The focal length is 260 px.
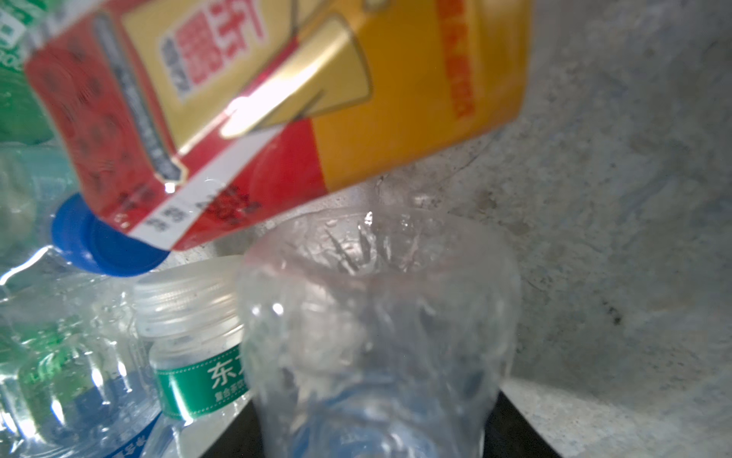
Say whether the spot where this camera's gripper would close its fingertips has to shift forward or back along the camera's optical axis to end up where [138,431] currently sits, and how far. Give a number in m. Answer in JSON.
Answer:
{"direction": "forward", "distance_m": 0.033}

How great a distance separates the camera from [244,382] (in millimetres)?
102

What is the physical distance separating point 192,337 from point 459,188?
0.109m

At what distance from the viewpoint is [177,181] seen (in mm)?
48

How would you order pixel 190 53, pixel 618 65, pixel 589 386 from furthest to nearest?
pixel 589 386
pixel 618 65
pixel 190 53

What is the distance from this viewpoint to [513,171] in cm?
8.2

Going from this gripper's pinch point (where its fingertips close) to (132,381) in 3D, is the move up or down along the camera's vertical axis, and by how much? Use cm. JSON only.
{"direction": "down", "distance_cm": 2.3}

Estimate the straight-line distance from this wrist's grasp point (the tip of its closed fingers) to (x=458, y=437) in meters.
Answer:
0.033

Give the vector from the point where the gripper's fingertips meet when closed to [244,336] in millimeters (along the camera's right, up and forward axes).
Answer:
(-52, 8, 10)

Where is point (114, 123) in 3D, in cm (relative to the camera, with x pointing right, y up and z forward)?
(-4.8, 1.7, 4.7)

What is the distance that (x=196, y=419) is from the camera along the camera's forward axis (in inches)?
3.74

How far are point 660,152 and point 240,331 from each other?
0.147 meters

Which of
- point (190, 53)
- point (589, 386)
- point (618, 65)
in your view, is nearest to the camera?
point (190, 53)

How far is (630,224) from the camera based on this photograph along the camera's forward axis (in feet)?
0.250

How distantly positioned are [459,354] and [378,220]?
53mm

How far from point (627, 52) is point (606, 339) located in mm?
81

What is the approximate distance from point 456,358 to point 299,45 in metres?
0.093

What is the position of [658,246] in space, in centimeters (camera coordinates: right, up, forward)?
(8.3, -0.6, 7.5)

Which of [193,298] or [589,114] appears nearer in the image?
[589,114]

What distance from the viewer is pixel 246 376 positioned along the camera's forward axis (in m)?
0.103

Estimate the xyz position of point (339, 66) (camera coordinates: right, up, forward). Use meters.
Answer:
(-0.005, 0.021, 0.036)

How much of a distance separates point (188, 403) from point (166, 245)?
67mm

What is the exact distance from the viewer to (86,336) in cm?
11.8

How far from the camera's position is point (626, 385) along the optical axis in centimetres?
8.7

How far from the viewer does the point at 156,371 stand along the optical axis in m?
0.096

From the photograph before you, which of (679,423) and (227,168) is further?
(679,423)

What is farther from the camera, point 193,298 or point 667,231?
point 193,298
